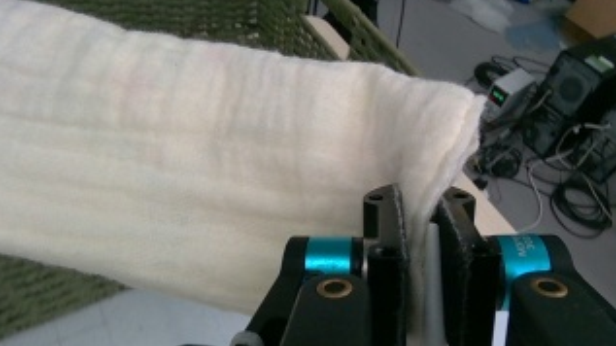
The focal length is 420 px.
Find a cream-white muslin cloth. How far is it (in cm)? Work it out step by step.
Pixel: (164, 152)
Edges: (175, 295), (221, 46)
Size in pixels = √((221 − 175)² + (295 − 46)²) = 253 px
True size ≈ 9.2 cm
Distance = focal length × true size ÷ size in pixels = 420 × 9.2 ÷ 253 = 15.3 cm
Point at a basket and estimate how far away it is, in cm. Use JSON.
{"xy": [241, 8], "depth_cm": 44.4}
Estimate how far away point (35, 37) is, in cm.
16.1
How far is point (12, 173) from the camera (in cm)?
13.4
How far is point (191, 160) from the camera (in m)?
0.140
